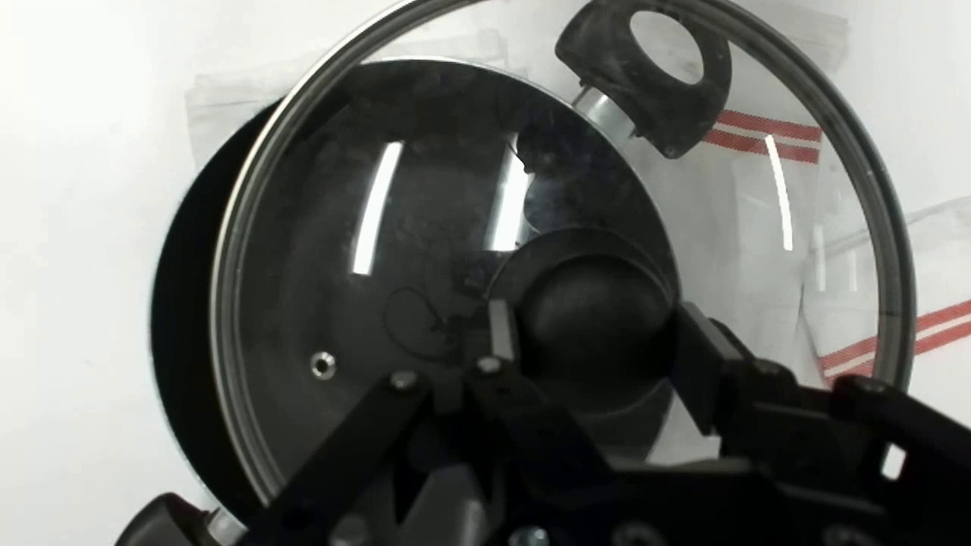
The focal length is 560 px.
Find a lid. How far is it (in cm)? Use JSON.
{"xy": [598, 161], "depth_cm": 21.4}
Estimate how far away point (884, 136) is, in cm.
38.3
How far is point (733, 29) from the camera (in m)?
0.202
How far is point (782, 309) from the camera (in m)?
0.379
